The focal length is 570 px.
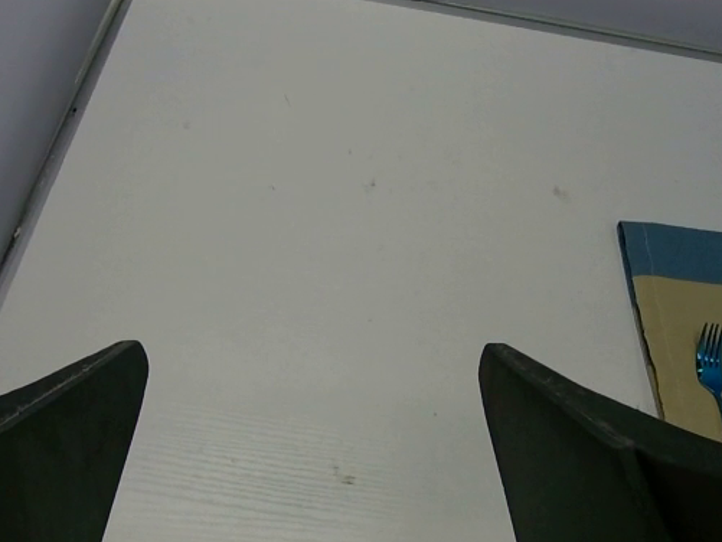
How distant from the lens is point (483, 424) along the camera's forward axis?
0.44 meters

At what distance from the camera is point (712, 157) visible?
634mm

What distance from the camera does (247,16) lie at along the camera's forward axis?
0.64m

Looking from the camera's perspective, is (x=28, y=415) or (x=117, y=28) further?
(x=117, y=28)

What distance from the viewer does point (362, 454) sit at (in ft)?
1.36

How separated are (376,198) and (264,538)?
1.014 feet

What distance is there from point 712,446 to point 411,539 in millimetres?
353

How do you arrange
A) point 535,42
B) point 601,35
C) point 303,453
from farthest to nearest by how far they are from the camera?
point 601,35 → point 535,42 → point 303,453

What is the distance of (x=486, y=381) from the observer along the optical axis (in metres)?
0.14

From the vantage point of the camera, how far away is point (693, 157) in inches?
24.79

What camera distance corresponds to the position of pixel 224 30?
624mm

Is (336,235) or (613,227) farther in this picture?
(613,227)

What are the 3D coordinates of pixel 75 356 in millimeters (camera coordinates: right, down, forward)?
(-219, 66, 418)

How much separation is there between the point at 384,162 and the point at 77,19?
35.6 centimetres

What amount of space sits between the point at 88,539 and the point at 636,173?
62.1 cm

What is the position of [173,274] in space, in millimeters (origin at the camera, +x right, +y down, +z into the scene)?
(-157, 3, 465)

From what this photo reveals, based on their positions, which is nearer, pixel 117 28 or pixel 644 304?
pixel 644 304

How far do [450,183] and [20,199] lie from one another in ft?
1.31

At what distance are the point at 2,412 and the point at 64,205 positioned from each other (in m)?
0.45

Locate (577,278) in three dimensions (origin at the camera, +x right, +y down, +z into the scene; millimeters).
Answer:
(198, 8, 524)

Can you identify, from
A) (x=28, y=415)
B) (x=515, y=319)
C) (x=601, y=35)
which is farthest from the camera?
(x=601, y=35)

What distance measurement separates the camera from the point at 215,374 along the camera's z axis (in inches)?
16.84

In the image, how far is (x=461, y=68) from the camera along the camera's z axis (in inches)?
25.60
